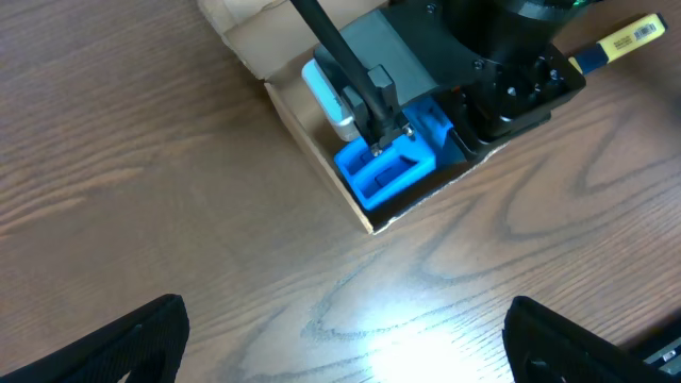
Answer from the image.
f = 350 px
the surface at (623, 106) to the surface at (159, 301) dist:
46.1cm
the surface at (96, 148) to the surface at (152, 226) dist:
9.7cm
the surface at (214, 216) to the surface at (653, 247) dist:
44.9cm
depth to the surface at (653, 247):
35.3cm
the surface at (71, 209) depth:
33.2cm
